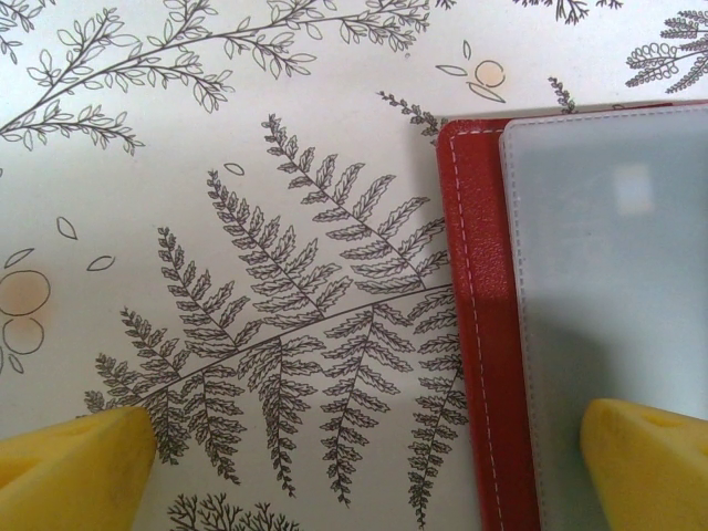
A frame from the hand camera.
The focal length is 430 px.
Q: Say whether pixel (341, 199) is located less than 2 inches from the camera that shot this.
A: No
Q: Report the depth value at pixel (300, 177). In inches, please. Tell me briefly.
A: Around 4 inches.
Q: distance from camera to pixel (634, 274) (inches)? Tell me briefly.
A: Pixel (634, 274) sits about 4 inches away.
